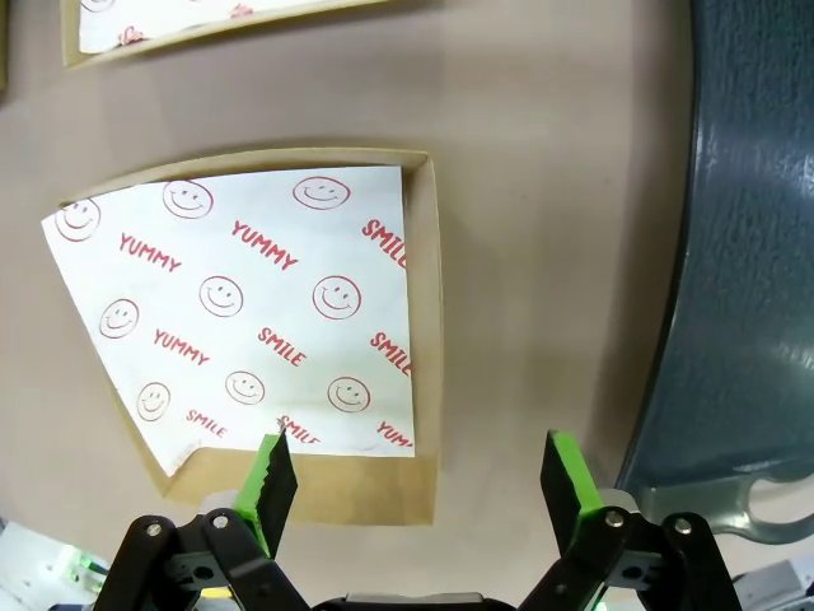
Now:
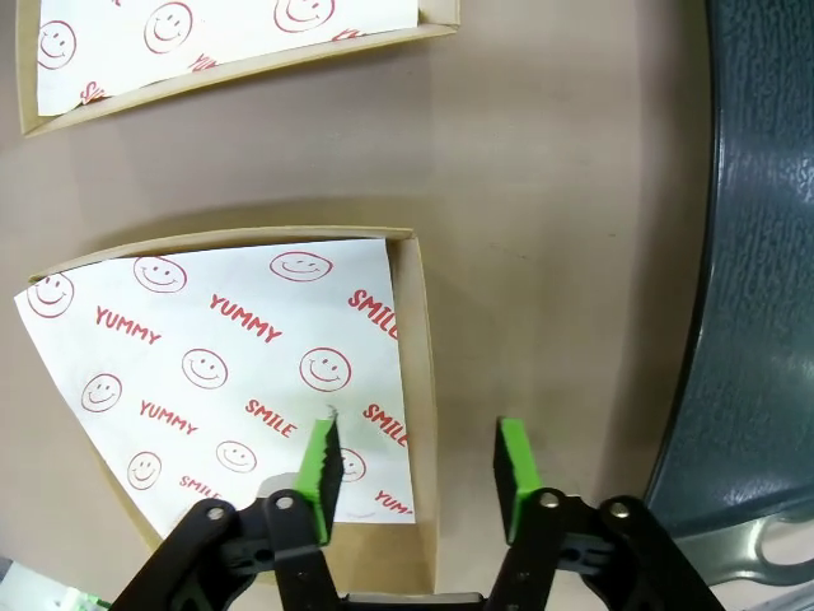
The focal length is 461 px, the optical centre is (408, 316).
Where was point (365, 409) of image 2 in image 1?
[372, 337]
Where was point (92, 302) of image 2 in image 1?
[117, 228]
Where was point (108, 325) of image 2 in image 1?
[131, 252]
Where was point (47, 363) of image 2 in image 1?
[69, 286]
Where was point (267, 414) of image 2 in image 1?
[279, 342]
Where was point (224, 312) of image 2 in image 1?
[245, 239]
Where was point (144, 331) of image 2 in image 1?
[165, 258]
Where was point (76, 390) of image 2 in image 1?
[96, 314]
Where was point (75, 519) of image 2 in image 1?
[76, 466]
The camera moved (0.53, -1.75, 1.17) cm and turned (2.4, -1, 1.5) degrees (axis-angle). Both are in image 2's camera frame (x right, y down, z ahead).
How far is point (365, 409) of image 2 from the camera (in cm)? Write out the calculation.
In image 1: (372, 337)
Lens distortion: small
With the camera's turn undone = (372, 337) rotated by (-2.4, 1, -1.5) degrees = (381, 357)
Shift in y = 357 - 409 = -52 px
Pixels from centre = 357 - 316 = 41 px
Depth = (focal length * move down - pixels from centre * move ahead) / shift = (461 * (-1.75) - 41 * 1.17) / (-52) = (-806.75 - 47.97) / (-52) = -854.72 / (-52) = 16.4 cm
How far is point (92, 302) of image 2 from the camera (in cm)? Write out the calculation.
In image 1: (117, 228)
Lens distortion: too large to triangulate
Depth ≈ 12.8 cm
